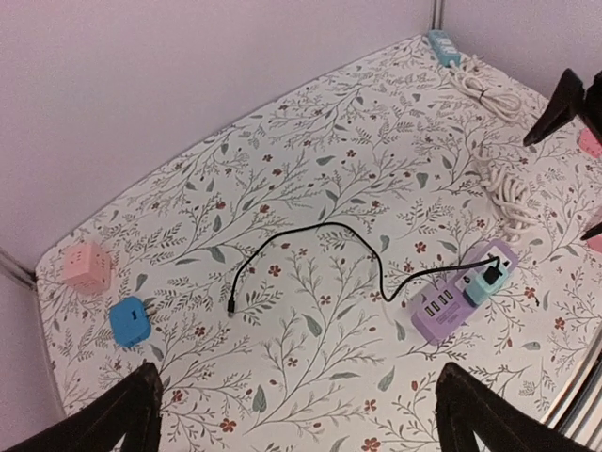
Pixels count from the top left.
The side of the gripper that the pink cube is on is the left.
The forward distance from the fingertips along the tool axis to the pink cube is 272 mm.
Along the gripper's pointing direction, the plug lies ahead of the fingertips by 178 mm.
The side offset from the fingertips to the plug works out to 193 mm right.
